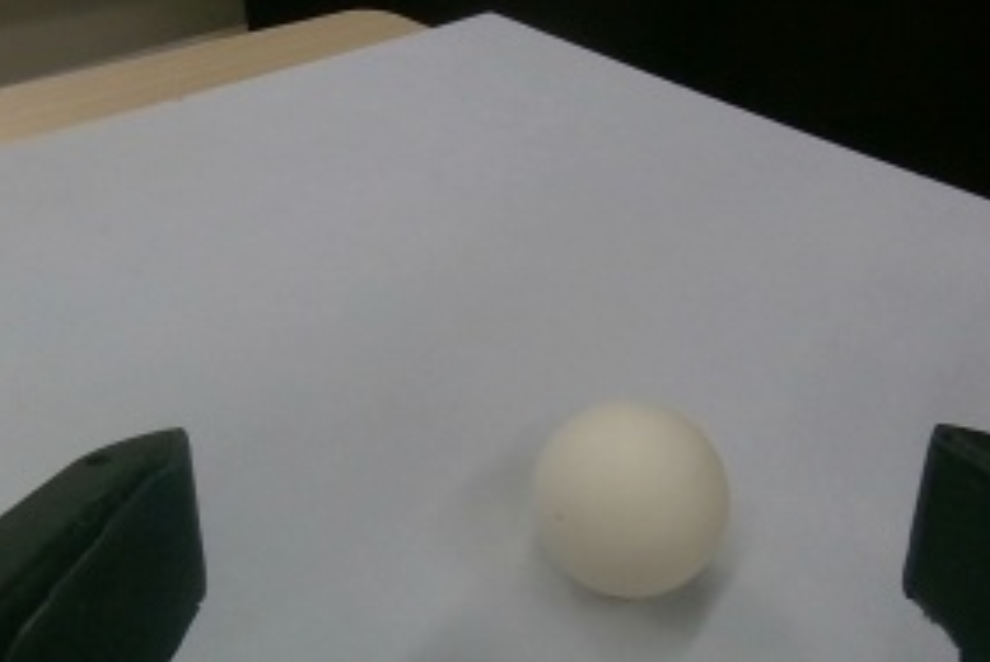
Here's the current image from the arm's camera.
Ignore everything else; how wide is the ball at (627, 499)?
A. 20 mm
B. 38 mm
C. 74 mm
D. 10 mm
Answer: B
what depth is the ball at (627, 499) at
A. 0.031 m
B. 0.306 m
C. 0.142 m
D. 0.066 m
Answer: C
